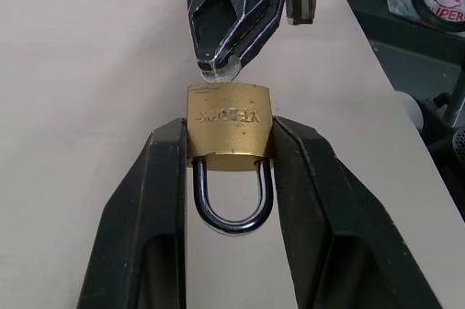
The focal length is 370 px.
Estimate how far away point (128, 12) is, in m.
0.28
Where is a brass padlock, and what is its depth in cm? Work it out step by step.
Pixel: (229, 115)
Edge pixels: (229, 82), (229, 234)
Size in the image = 234 - 82 = 152 px
True size ~ 4.1 cm
Depth = focal length * true size / size in the image = 370 * 4.1 / 152 = 10.0 cm
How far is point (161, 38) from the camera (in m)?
0.27
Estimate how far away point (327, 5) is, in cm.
32.5
